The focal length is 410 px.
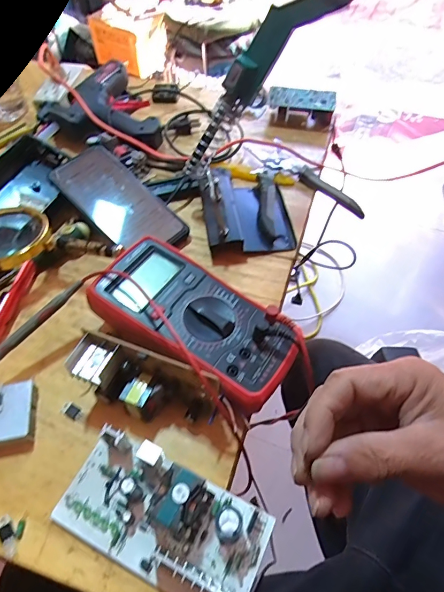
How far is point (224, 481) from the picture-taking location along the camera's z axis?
12.28 inches

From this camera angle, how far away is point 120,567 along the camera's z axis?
0.281m

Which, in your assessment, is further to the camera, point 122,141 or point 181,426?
point 122,141

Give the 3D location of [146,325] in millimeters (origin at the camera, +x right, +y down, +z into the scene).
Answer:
(-63, 25, 340)

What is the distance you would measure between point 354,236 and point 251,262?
800 mm

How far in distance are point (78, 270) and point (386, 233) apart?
98.4 centimetres

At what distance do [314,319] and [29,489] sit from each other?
2.671 ft

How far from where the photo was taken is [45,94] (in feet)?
1.940

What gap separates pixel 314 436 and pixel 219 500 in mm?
120

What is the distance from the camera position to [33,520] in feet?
0.982

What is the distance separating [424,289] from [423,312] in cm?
8.4

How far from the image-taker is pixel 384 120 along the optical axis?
1566 mm

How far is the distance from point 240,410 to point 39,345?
0.202m

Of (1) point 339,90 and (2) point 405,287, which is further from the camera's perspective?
(1) point 339,90

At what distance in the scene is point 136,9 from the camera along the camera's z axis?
1.400m

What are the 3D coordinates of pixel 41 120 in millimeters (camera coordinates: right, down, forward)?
(-251, -245, 565)

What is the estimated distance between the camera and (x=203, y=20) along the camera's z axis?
1.106 m

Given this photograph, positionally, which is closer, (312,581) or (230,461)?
(230,461)

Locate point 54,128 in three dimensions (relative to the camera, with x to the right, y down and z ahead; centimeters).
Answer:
(-22.4, -22.5, 54.4)

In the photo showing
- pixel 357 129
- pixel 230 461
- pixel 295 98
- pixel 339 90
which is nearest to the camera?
pixel 230 461

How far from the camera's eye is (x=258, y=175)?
0.504 m

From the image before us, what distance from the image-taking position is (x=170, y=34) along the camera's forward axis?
3.842 feet

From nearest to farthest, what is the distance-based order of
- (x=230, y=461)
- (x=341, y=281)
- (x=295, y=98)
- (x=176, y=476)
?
(x=176, y=476) → (x=230, y=461) → (x=295, y=98) → (x=341, y=281)
